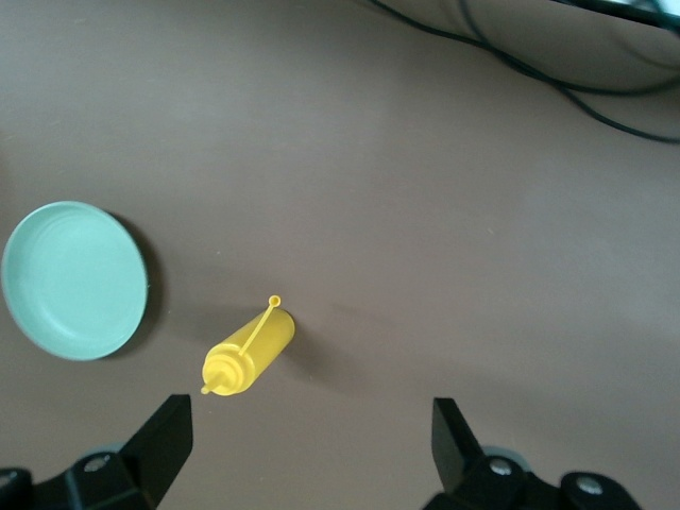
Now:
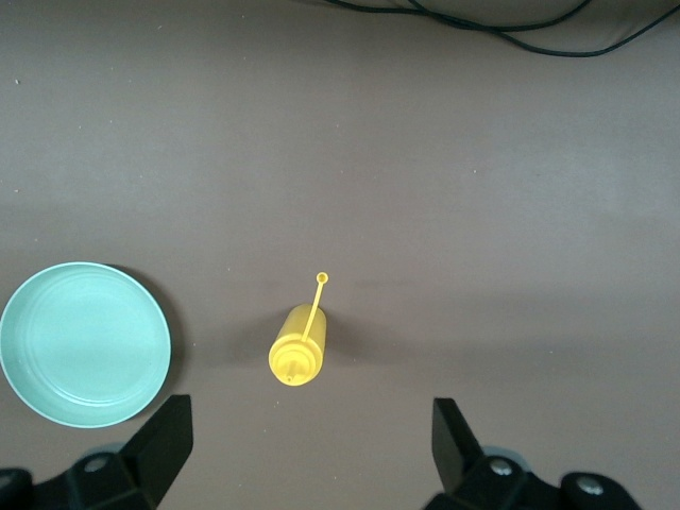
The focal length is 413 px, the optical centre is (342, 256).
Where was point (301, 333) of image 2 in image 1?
[240, 346]
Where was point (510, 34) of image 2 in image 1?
[576, 94]
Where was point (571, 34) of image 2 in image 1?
[648, 111]
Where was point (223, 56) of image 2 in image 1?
[269, 43]
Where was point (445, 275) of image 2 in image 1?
[426, 326]
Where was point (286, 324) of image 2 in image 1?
[241, 329]
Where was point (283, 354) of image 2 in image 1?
[214, 361]
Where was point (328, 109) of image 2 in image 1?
[357, 124]
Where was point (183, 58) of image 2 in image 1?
[230, 36]
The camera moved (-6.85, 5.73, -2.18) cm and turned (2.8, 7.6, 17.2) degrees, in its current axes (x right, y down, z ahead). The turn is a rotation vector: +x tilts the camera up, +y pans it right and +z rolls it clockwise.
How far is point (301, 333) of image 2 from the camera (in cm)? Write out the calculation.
In image 1: (240, 346)
Lens distortion: small
With the camera's turn undone = (240, 346) rotated by (-2.8, -7.6, -17.2) degrees = (215, 407)
Shift in x = 215 - 301 = -86 px
Pixels from centre = 215 - 342 = -127 px
Depth = (focal length · move right - pixels from centre · move ahead) / shift = (413 · (-6.85) - (-127) · (-2.18)) / (-86) = (-2829.05 - 276.86) / (-86) = -3105.91 / (-86) = 36.1 cm
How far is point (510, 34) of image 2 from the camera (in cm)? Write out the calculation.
In image 1: (576, 94)
Lens distortion: small
With the camera's turn undone = (576, 94) rotated by (-2.8, -7.6, -17.2) degrees = (455, 75)
Shift in x = 455 - 510 = -55 px
Pixels from centre = 455 - 342 = 113 px
Depth = (focal length · move right - pixels from centre · move ahead) / shift = (413 · (-6.85) - 113 · (-2.18)) / (-55) = (-2829.05 - (-246.34)) / (-55) = -2582.71 / (-55) = 47.0 cm
